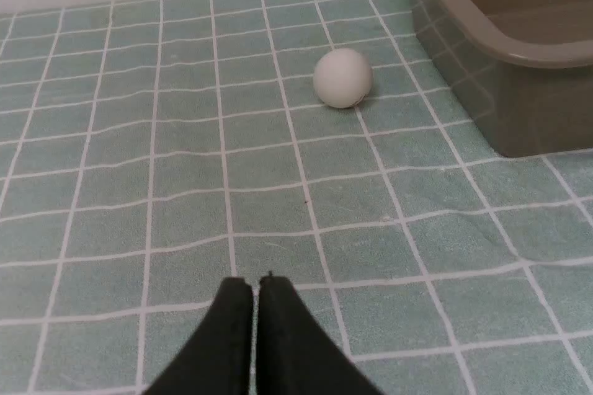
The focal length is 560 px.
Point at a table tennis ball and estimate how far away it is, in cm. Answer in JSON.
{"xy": [343, 78], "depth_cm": 36.7}
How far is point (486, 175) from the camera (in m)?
0.329
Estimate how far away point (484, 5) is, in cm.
45.4
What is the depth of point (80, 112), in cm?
40.2
